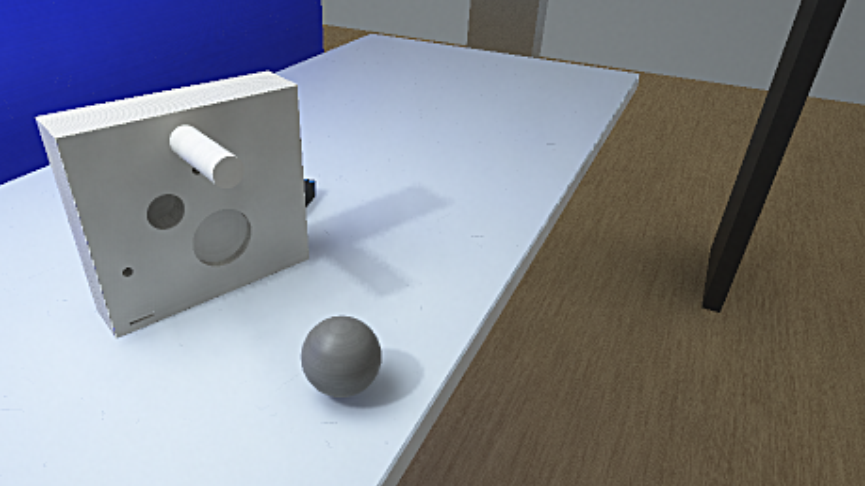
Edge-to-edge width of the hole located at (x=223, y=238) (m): 0.053 m
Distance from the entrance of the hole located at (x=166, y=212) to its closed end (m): 0.020 m
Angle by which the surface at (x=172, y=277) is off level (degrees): 90°
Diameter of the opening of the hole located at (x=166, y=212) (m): 0.029 m
